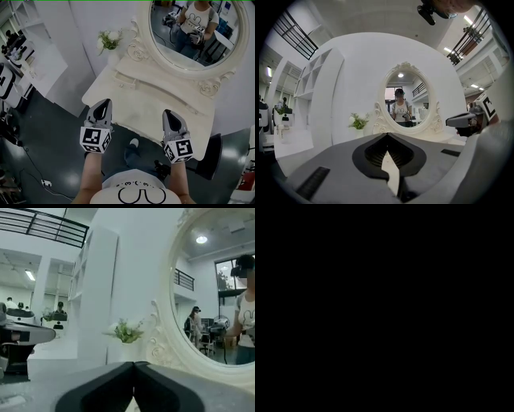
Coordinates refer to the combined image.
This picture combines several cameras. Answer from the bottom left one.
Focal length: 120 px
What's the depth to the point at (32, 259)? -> Roughly 2.684 meters.
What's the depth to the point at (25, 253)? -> Roughly 2.304 meters.
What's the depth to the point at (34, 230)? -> Roughly 2.399 meters.
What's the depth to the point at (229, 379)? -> Roughly 0.250 meters.
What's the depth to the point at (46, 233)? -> Roughly 2.587 meters.
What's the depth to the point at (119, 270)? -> Roughly 0.971 meters.
